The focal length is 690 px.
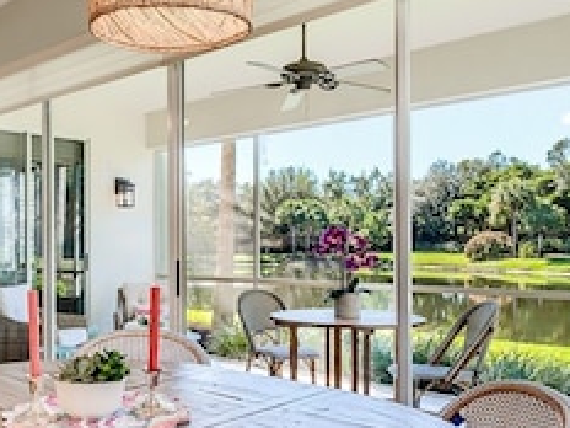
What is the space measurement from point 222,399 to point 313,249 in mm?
2219

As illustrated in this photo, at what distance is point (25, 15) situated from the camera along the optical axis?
4187 millimetres

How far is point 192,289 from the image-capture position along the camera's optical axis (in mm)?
3711

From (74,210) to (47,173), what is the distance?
37 cm

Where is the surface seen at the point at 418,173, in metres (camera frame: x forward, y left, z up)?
(4.10, -0.70, 0.22)

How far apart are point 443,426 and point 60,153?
3.84 metres

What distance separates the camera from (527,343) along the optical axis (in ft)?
14.5

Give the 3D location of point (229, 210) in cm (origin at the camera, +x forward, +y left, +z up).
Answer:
(410, 36, 2)

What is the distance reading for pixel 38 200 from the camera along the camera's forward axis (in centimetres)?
488

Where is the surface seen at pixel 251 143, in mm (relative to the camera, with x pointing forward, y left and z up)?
(4306, 244, 427)

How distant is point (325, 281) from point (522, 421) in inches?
95.5

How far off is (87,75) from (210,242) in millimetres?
1316

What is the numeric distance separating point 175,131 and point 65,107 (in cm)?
158

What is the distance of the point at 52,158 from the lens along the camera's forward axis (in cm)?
479

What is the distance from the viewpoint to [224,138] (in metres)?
4.14

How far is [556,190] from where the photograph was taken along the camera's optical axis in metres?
4.51

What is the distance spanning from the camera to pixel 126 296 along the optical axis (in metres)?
5.28

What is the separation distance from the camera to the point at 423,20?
445 cm
